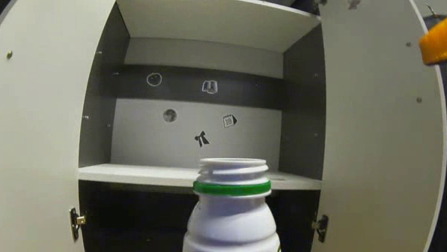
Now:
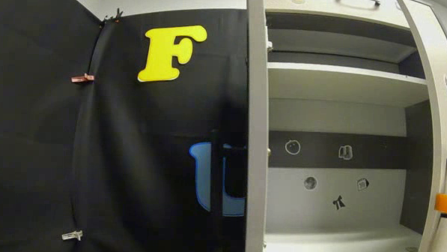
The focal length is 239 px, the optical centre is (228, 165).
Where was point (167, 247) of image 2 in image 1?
hidden
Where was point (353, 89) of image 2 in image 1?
[216, 21]
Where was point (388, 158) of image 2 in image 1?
[261, 97]
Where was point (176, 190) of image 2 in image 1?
hidden
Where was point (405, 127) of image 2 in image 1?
[282, 70]
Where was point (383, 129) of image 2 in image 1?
[255, 69]
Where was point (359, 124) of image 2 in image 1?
[229, 62]
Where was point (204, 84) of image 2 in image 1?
hidden
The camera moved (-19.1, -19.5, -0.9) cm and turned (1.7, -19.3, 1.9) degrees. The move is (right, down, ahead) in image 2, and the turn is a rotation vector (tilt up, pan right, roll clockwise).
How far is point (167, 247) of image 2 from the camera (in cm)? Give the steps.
In image 1: hidden, so can't triangulate
Estimated depth ≈ 93.1 cm
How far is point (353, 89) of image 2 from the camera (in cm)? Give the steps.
In image 1: (216, 21)
Lens distortion: too large to triangulate
Estimated depth ≈ 53.2 cm
